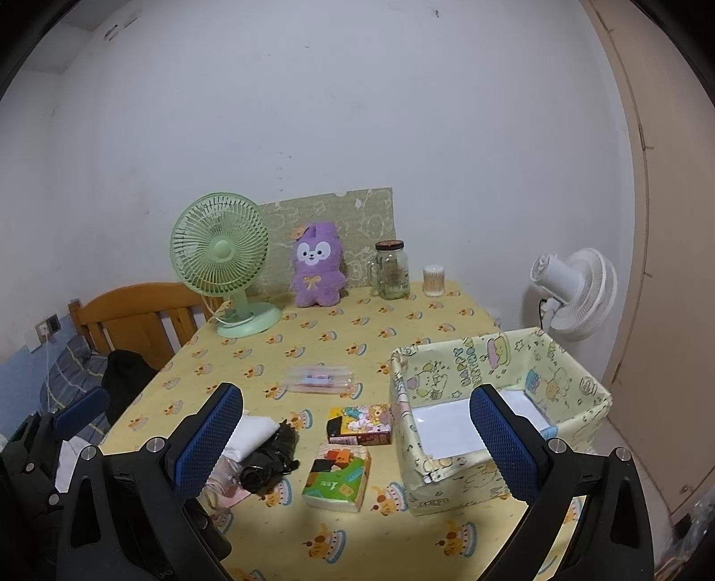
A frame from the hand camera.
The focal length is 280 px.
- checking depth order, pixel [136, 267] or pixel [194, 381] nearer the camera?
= pixel [194, 381]
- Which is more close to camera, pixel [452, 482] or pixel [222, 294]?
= pixel [452, 482]
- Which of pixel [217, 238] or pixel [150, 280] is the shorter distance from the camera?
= pixel [217, 238]
